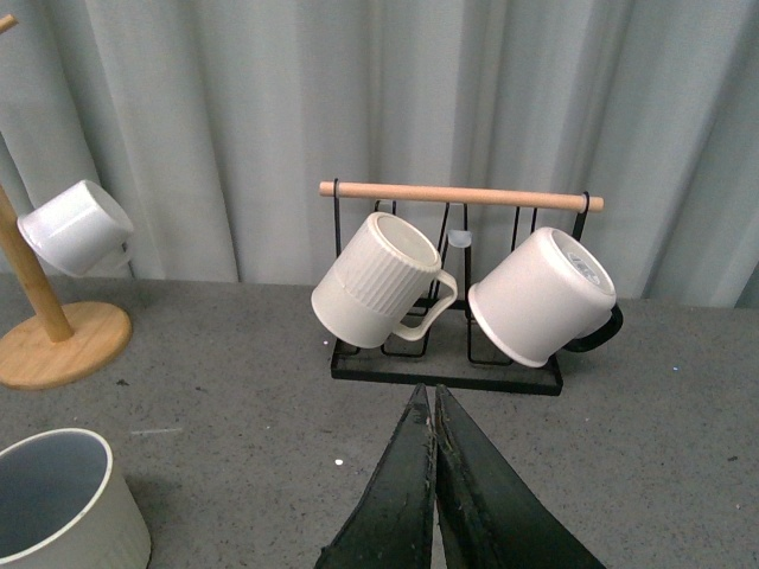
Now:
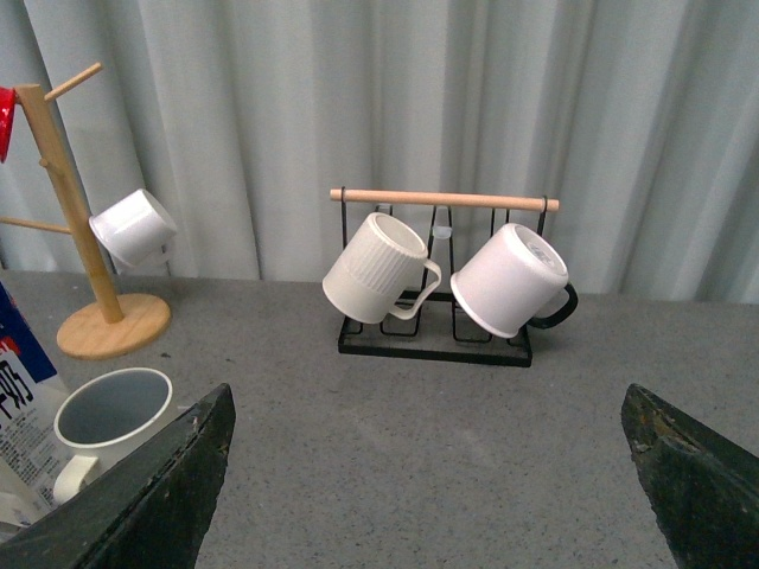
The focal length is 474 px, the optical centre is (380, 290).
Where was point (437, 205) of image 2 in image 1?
[450, 202]
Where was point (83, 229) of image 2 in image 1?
[10, 231]
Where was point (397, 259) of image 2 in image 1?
[405, 273]
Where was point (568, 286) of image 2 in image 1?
[615, 307]
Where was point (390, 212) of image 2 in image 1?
[393, 209]
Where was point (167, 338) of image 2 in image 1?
[126, 359]
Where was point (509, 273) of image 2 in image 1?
[544, 292]
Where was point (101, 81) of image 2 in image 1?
[29, 43]
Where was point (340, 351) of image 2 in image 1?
[334, 376]
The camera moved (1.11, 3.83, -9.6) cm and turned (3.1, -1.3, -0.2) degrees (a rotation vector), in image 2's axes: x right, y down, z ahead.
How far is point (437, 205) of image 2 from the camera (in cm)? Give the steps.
In image 1: (450, 202)
Lens distortion: small
With the camera's turn undone = (450, 202) rotated by (-3.1, 1.3, 0.2) degrees = (461, 228)
Disparity in x = 461 − 437 = 24 px
Pixels from centre = 461 − 380 = 81 px
Depth = (focal length × move right − pixels from centre × move ahead) / disparity = (474 × 1.11 − 81 × (-9.6)) / 24 = (526.14 − (-777.6)) / 24 = 1303.74 / 24 = 54.3 cm
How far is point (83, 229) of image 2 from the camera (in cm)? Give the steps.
In image 1: (10, 231)
Lens distortion: small
With the camera's turn undone = (10, 231) rotated by (-3.1, 1.3, 0.2) degrees = (29, 256)
Disparity in x = 29 − 83 = -54 px
Pixels from centre = 29 − 380 = -351 px
Depth = (focal length × move right − pixels from centre × move ahead) / disparity = (474 × 1.11 − (-351) × (-9.6)) / (-54) = (526.14 − 3369.6) / (-54) = -2843.46 / (-54) = 52.7 cm
